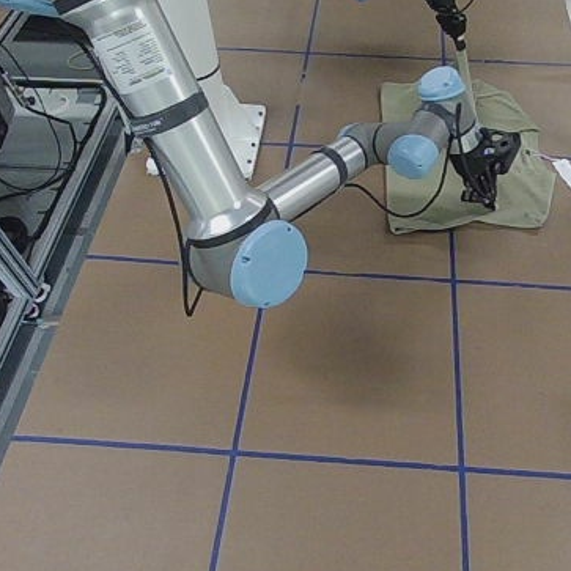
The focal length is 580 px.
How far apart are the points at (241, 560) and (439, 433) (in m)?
0.39
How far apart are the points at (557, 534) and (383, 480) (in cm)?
29.3
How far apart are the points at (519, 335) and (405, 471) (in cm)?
36.5
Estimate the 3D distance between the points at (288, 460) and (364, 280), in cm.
40.9
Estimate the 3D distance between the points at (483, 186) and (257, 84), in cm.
79.0
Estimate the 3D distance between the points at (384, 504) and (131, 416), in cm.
48.1
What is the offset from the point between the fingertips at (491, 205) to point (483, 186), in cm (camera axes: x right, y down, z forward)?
-3.4, -2.7, -7.2
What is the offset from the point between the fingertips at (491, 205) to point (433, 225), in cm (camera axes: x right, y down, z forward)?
-11.3, 3.6, 7.0
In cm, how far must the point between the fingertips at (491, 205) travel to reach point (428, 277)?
20.3
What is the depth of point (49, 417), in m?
1.06
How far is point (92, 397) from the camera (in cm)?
108.0
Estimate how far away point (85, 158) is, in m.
2.48
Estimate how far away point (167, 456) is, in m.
1.02
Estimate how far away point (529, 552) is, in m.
0.93
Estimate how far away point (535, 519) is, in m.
0.96
